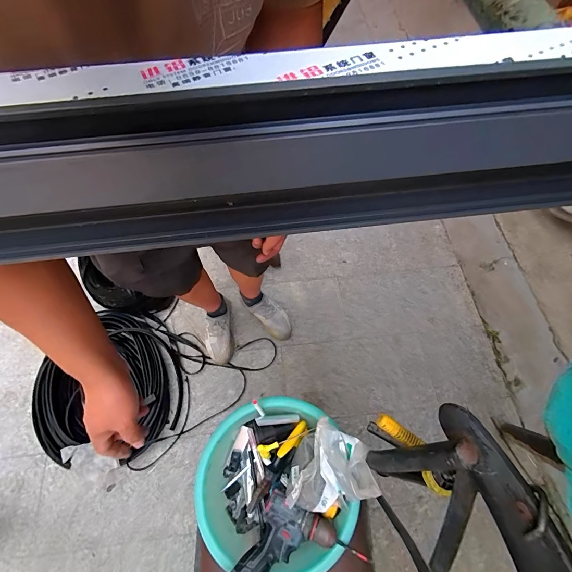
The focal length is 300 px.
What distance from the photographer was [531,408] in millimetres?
1147

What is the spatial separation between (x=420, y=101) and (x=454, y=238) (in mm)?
1530

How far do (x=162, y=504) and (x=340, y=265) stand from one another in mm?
1154

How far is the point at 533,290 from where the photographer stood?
4.229 feet

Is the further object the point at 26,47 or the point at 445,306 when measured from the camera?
the point at 445,306

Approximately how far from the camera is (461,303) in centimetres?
134.4

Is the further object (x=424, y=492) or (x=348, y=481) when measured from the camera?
(x=424, y=492)

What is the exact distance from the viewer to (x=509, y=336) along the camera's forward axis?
4.142 feet

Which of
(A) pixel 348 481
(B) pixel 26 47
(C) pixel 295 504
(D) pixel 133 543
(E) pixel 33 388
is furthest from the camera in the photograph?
(E) pixel 33 388

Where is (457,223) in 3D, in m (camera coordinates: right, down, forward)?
(0.837, -0.305, 1.463)

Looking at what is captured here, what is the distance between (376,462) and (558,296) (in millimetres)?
1259

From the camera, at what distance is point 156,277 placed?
2.505 ft

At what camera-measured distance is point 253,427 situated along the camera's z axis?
663 mm

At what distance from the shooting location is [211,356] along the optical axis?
3.996ft

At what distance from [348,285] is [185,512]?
1051mm

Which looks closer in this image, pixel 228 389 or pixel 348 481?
pixel 348 481

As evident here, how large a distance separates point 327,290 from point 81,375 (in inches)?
41.91

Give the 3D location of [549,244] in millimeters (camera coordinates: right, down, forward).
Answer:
(1156, -181, 1310)

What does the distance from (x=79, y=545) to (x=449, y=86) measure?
1505 millimetres

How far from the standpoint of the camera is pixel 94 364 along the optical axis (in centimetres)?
40.5

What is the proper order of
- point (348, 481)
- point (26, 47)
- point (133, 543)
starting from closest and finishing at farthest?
1. point (26, 47)
2. point (348, 481)
3. point (133, 543)

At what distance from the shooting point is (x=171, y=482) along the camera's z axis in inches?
41.92

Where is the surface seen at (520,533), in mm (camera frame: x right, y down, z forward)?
(254, 268, 324)
